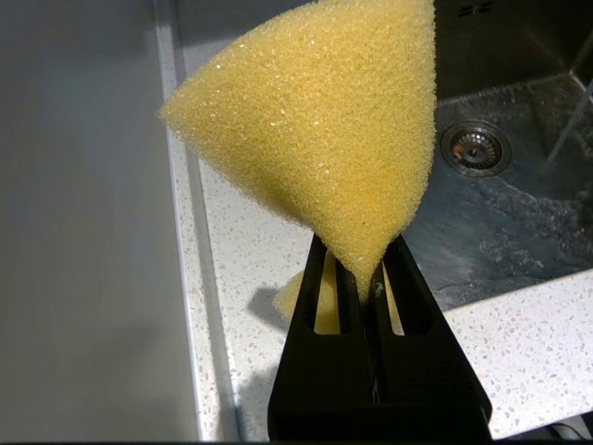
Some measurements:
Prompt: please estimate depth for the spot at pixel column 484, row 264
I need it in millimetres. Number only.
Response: 446

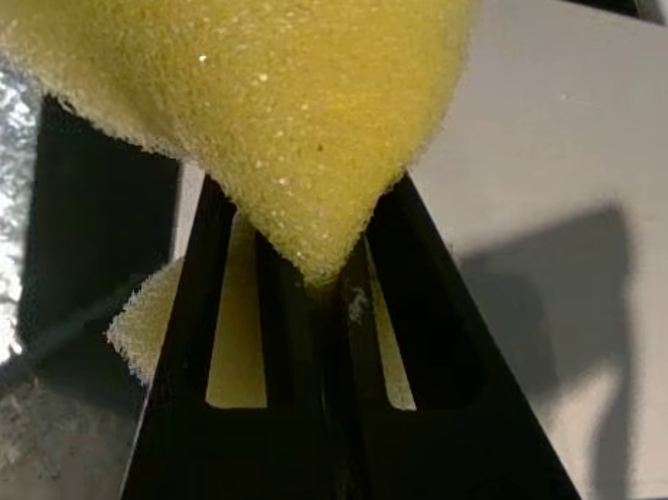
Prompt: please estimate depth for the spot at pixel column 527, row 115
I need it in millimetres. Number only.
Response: 502

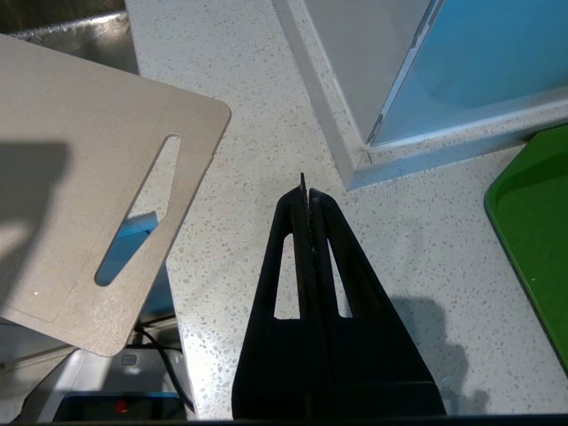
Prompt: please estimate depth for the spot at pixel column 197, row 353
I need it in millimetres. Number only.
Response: 298

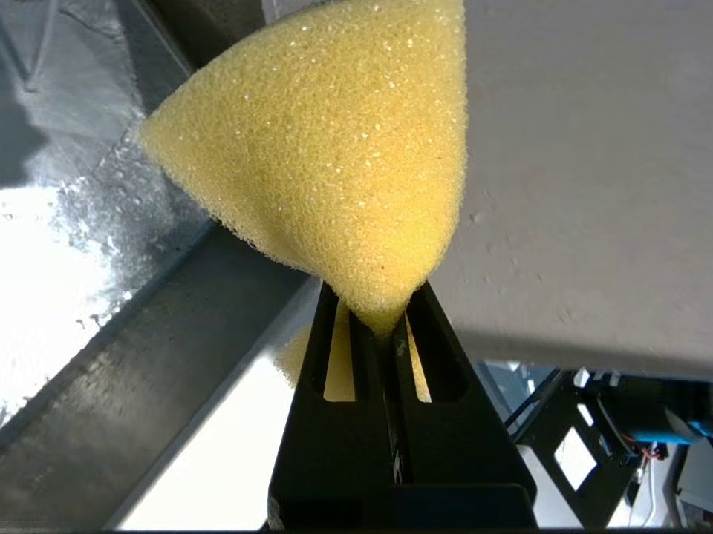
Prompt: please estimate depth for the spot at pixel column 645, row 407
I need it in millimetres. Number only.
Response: 514

